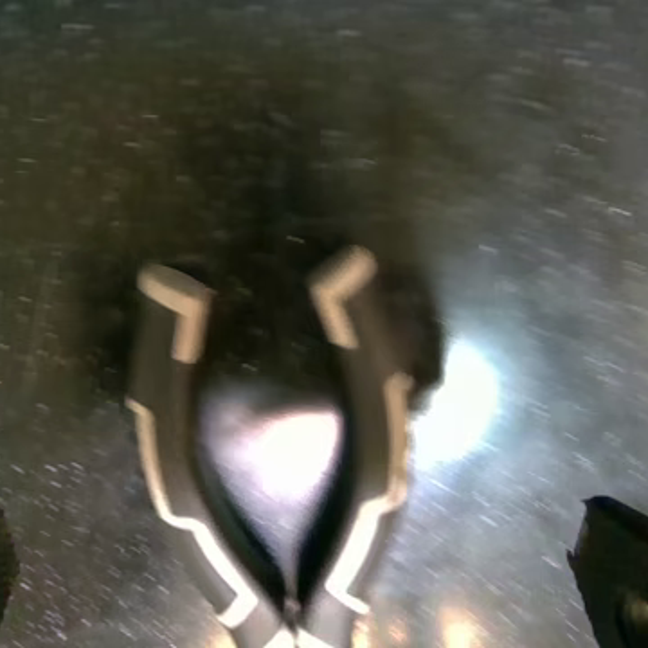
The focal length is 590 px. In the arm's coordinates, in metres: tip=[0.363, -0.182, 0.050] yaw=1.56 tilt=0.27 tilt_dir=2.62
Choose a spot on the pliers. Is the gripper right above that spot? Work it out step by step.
Pliers: at (269, 621)
Where the gripper would land: (269, 443)
Error right in the picture ≈ -0.002 m
Error up in the picture ≈ -0.033 m
Picture right, in the arm's axes = (cos(yaw), sin(yaw)) = (cos(1.56), sin(1.56)) = (0.011, 1.000)
Picture up, in the arm's axes = (-sin(yaw), cos(yaw)) = (-1.000, 0.011)
Move = error right × picture right + error up × picture up = -0.002 × (0.011, 1.000) + (-0.033) × (-1.000, 0.011) = (0.033, -0.002) m
Goal = tip + move = (0.363, -0.182) + (0.033, -0.002) = (0.396, -0.184) m
Distance to move = √(0.033² + (-0.002)²) = 0.033 m
Lined up (within 0.02 m)? 0.033 ≥ 0.02, so no
